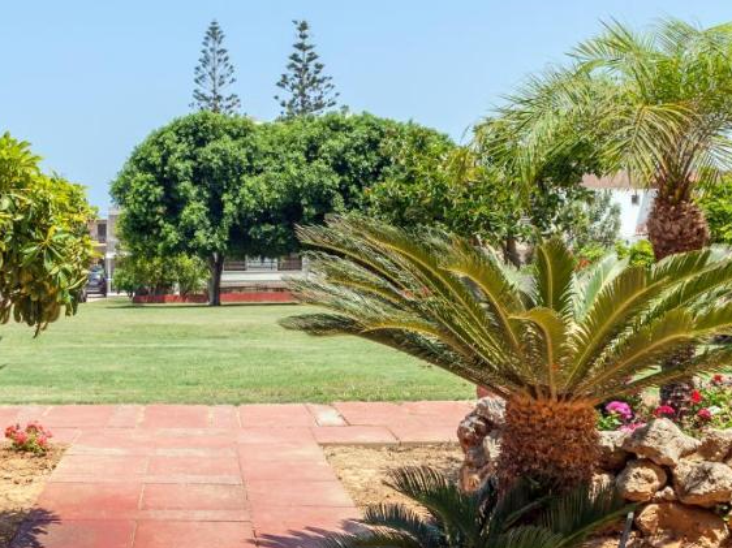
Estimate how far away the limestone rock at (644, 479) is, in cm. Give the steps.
Opposite edges: (615, 482), (667, 482)
Real size ~ 33.2 cm
Size in the image = 667 - 615 = 52 px
Focal length ~ 950 px
Distance = focal length * real size / size in the image = 950 * 33.2 / 52 = 606.5 cm
